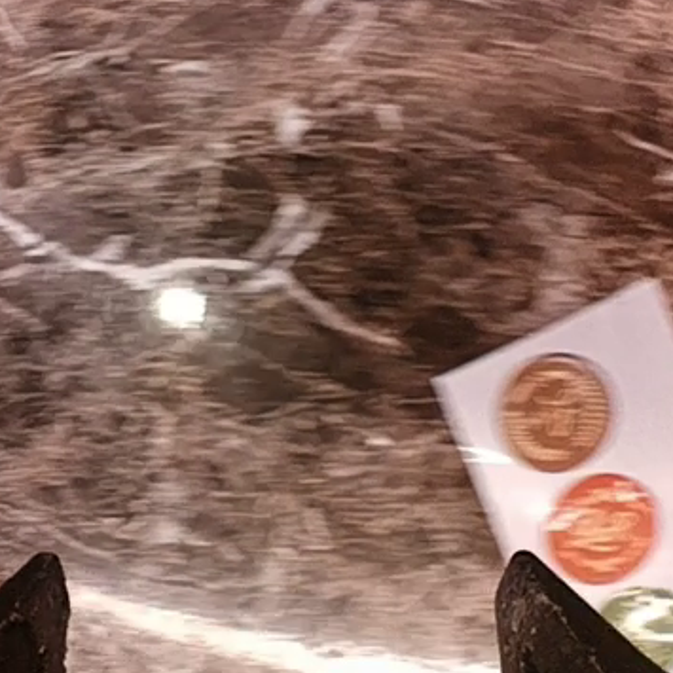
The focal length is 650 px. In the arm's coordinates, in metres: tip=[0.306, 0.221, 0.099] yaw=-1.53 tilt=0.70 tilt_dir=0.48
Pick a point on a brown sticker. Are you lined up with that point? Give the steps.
Brown sticker: pixel (556, 400)
Where the gripper would land if lowered vertically: (389, 492)
Error right in the image ≈ 0.047 m
Error up in the image ≈ 0.025 m
Image right, in the arm's axes = (cos(yaw), sin(yaw)) = (cos(-1.53), sin(-1.53)) = (0.041, -0.999)
Image up, in the arm's axes = (-sin(yaw), cos(yaw)) = (0.999, 0.041)
Move = error right × image right + error up × image up = 0.047 × (0.041, -0.999) + 0.025 × (0.999, 0.041) = (0.027, -0.046) m
Target = tip + move = (0.306, 0.221) + (0.027, -0.046) = (0.333, 0.175) m
Length of the move = √(0.027² + (-0.046)²) = 0.053 m
Lined up (within 0.02 m)? 0.053 ≥ 0.02, so no
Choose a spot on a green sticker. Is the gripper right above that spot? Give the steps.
Green sticker: pixel (649, 615)
Where the gripper would land if lowered vertically: (389, 492)
Error right in the image ≈ 0.077 m
Error up in the image ≈ -0.038 m
Image right, in the arm's axes = (cos(yaw), sin(yaw)) = (cos(-1.53), sin(-1.53)) = (0.041, -0.999)
Image up, in the arm's axes = (-sin(yaw), cos(yaw)) = (0.999, 0.041)
Move = error right × image right + error up × image up = 0.077 × (0.041, -0.999) + (-0.038) × (0.999, 0.041) = (-0.035, -0.078) m
Target = tip + move = (0.306, 0.221) + (-0.035, -0.078) = (0.271, 0.143) m
Length of the move = √((-0.035)² + (-0.078)²) = 0.085 m
Lined up (within 0.02 m)? 0.085 ≥ 0.02, so no
